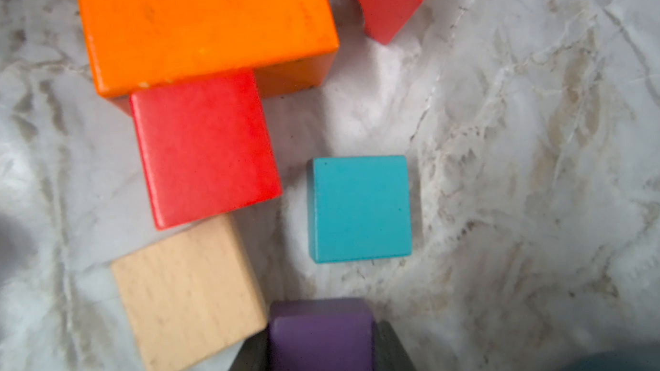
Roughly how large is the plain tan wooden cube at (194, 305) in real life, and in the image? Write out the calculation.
Actual size ≈ 2.9 cm
Edge pixels: (164, 239), (215, 352)
Apparent size = √((215 - 164)² + (352 - 239)²) = 124 px
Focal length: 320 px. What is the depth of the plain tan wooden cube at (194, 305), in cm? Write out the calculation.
Depth = focal length · actual size / apparent size = 320 · 2.9 / 124 = 7.5 cm
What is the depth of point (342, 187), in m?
0.095
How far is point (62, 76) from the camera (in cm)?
9.7
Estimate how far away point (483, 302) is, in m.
0.114
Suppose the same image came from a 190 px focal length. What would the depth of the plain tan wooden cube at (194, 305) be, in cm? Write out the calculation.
Depth = focal length · actual size / apparent size = 190 · 2.9 / 124 = 4.4 cm
